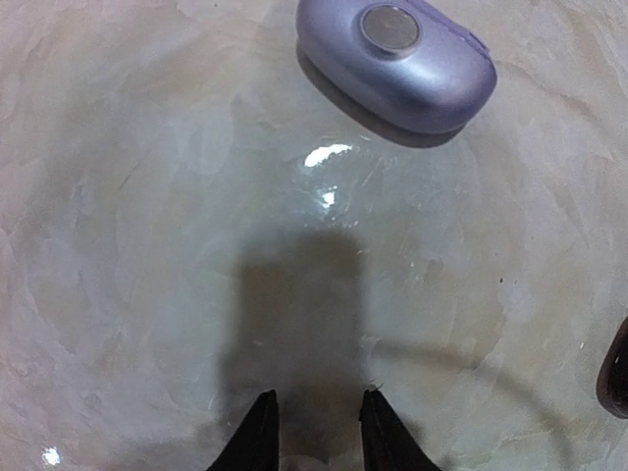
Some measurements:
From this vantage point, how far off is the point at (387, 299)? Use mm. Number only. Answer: 97
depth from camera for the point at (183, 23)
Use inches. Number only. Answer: 4.0
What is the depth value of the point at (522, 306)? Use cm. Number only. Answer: 9.6
